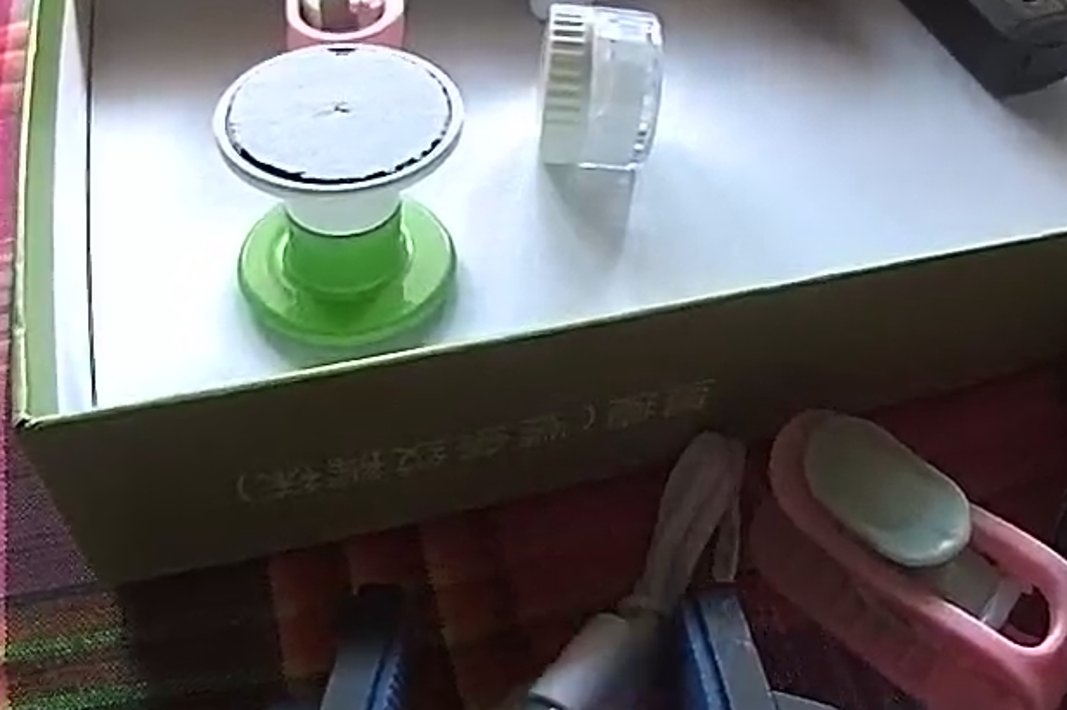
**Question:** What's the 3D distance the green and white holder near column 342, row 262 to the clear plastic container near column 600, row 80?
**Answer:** 50 mm.

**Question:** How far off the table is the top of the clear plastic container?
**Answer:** 29 mm.

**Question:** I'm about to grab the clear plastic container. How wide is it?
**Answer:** 20 mm.

